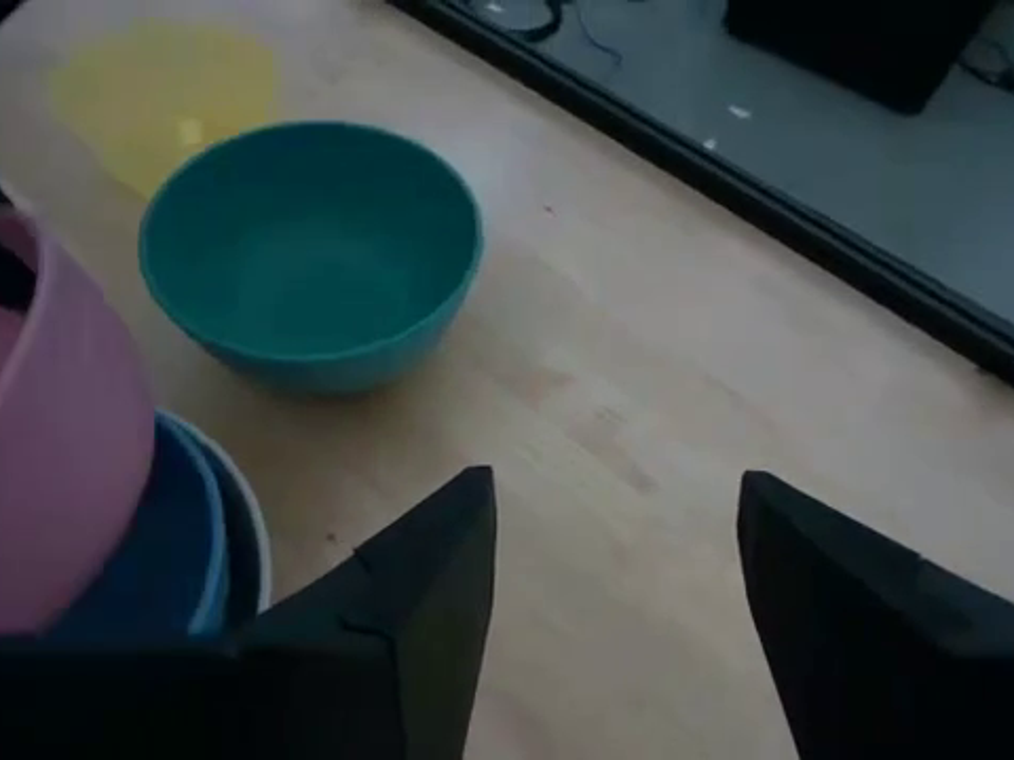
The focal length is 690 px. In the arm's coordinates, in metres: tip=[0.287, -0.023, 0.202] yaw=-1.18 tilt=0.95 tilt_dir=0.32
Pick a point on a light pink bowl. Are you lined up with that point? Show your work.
Light pink bowl: pixel (9, 412)
Spot straight below the gripper: (527, 710)
Error right in the picture ~ -0.127 m
Error up in the picture ~ 0.033 m
Picture right, in the arm's axes = (cos(yaw), sin(yaw)) = (cos(-1.18), sin(-1.18)) = (0.381, -0.925)
Picture up, in the arm's axes = (-sin(yaw), cos(yaw)) = (0.925, 0.381)
Move = error right * picture right + error up * picture up = -0.127 * (0.381, -0.925) + 0.033 * (0.925, 0.381) = (-0.018, 0.130) m
New position = tip + move = (0.287, -0.023) + (-0.018, 0.130) = (0.269, 0.107) m
Length of the move = sqrt((-0.018)**2 + 0.130**2) = 0.131 m
Lined up (within 0.02 m)? 0.131 >= 0.02, so no
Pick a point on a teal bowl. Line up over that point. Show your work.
Teal bowl: pixel (311, 231)
Spot straight below the gripper: (527, 710)
Error right in the picture ~ -0.126 m
Error up in the picture ~ 0.233 m
Picture right, in the arm's axes = (cos(yaw), sin(yaw)) = (cos(-1.18), sin(-1.18)) = (0.381, -0.925)
Picture up, in the arm's axes = (-sin(yaw), cos(yaw)) = (0.925, 0.381)
Move = error right * picture right + error up * picture up = -0.126 * (0.381, -0.925) + 0.233 * (0.925, 0.381) = (0.168, 0.205) m
New position = tip + move = (0.287, -0.023) + (0.168, 0.205) = (0.455, 0.182) m
Length of the move = sqrt(0.168**2 + 0.205**2) = 0.265 m
Lined up before the move (within 0.02 m)? 0.265 >= 0.02, so no
